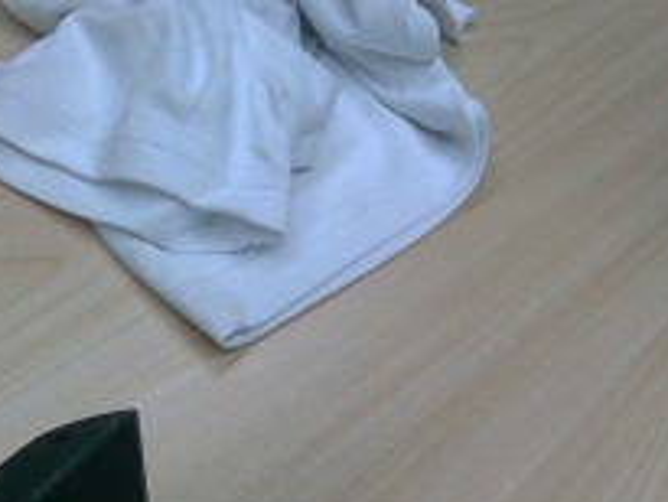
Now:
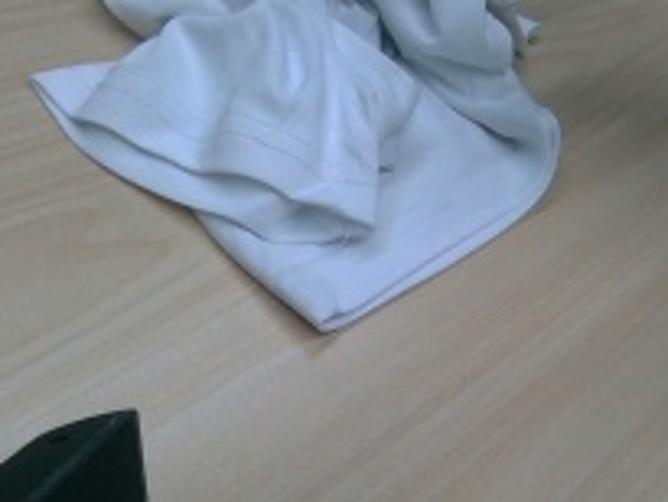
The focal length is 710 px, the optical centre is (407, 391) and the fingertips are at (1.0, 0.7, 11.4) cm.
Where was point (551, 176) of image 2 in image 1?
[481, 170]
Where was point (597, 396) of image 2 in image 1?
[526, 404]
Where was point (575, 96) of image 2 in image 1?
[514, 83]
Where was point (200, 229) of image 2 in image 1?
[97, 242]
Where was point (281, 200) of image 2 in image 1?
[184, 208]
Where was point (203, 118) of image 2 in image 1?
[101, 122]
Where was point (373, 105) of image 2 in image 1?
[284, 103]
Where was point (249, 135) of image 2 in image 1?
[148, 139]
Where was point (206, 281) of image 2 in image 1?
[103, 298]
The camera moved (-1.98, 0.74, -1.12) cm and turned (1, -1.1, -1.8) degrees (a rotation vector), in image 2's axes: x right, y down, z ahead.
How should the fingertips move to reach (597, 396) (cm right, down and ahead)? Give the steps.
Match in image 1: (526, 404)
Lens distortion: small
With the camera's turn undone = (526, 404) rotated by (-1, 1.1, 1.8) degrees = (539, 420)
Disparity in x = 539 - 597 = -58 px
Pixels from centre = 539 - 407 = 132 px
Depth = (focal length * move right - pixels from centre * move ahead) / disparity = (710 * (-1.98) - 132 * (-1.12)) / (-58) = (-1405.8 - (-147.84)) / (-58) = -1257.96 / (-58) = 21.7 cm
Right of the camera = (x - centre x) * depth / focal length = (597 - 407) * 21.7 / 710 = 5.8 cm
Down from the camera = (y - centre y) * depth / focal length = (396 - 391) * 21.7 / 710 = 0.2 cm
From the fingertips = (right, down, depth) - fingertips = (5.8, 0.2, 21.7) - (1.0, 0.7, 11.4) = (4.8, -0.5, 10.3) cm
Between the fingers? no
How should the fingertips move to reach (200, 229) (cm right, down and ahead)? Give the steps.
Match in image 1: (97, 242)
Lens distortion: small
With the camera's turn undone = (97, 242) rotated by (-1, 1.1, 1.8) degrees = (119, 247)
Disparity in x = 119 - 200 = -81 px
Pixels from centre = 119 - 407 = -288 px
Depth = (focal length * move right - pixels from centre * move ahead) / disparity = (710 * (-1.98) - (-288) * (-1.12)) / (-81) = (-1405.8 - 322.56) / (-81) = -1728.36 / (-81) = 21.3 cm
Right of the camera = (x - centre x) * depth / focal length = (200 - 407) * 21.3 / 710 = -6.2 cm
Down from the camera = (y - centre y) * depth / focal length = (229 - 391) * 21.3 / 710 = -4.9 cm
From the fingertips = (right, down, depth) - fingertips = (-6.2, -4.9, 21.3) - (1.0, 0.7, 11.4) = (-7.2, -5.6, 9.9) cm
Between the fingers? no
